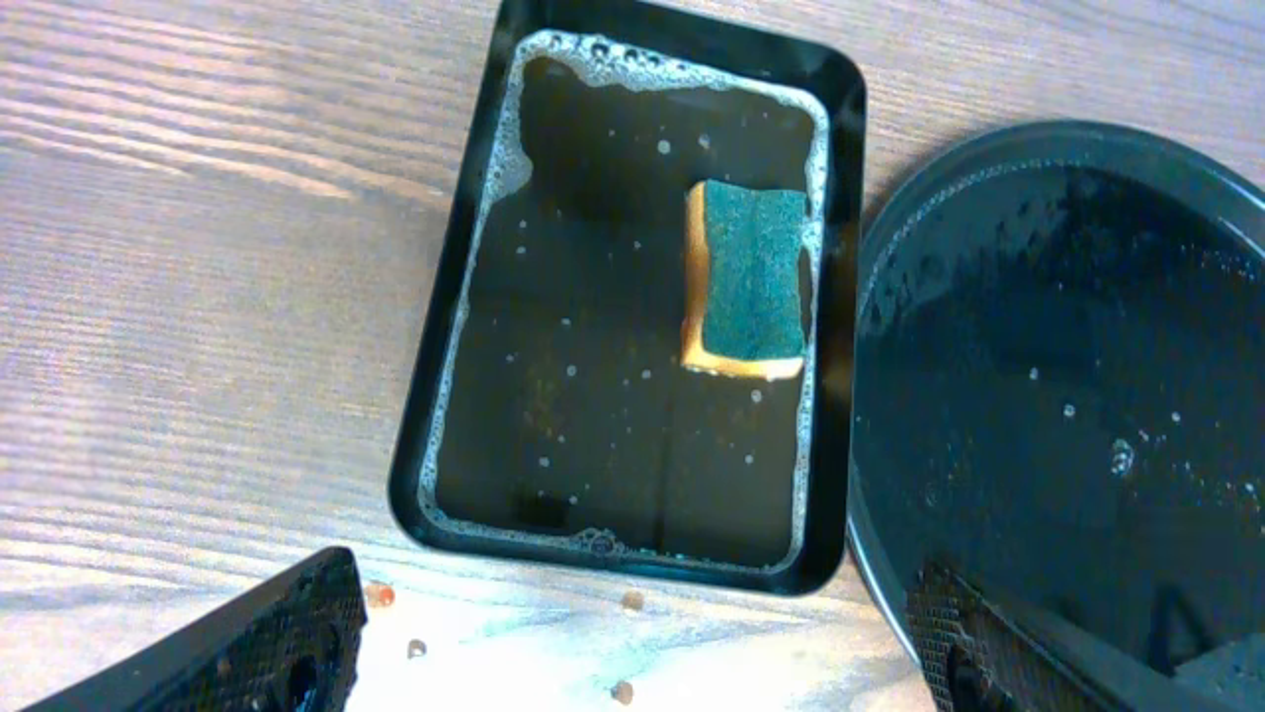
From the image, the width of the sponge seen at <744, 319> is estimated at 0.05m.
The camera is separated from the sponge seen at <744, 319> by 0.30m.
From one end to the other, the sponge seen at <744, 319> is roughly 0.09m.
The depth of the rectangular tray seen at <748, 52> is 0.34m.
